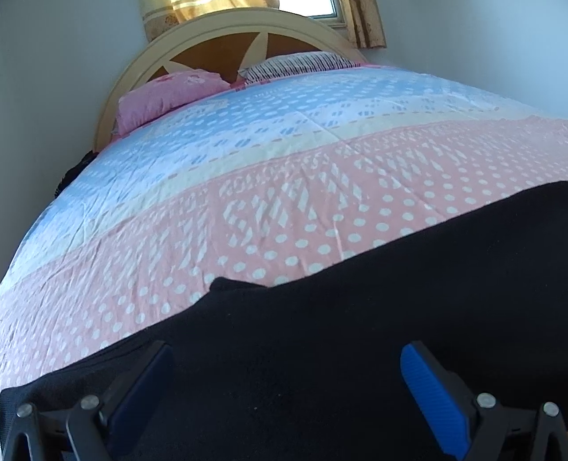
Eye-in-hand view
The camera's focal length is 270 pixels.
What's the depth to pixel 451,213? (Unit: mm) 191 mm
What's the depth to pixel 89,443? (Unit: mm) 36 mm
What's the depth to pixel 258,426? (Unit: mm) 96 mm
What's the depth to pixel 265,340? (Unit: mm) 128 mm
